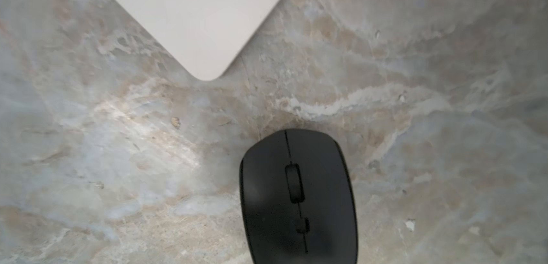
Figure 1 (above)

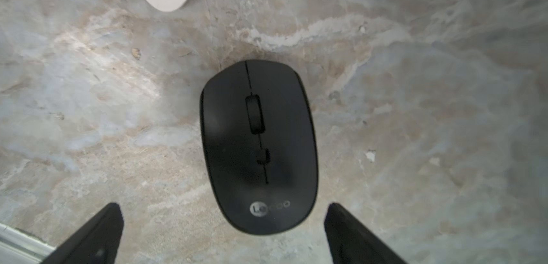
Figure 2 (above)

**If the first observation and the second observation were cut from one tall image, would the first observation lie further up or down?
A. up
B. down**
A. up

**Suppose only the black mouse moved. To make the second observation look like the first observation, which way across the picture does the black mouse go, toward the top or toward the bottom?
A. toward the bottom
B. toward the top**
A. toward the bottom

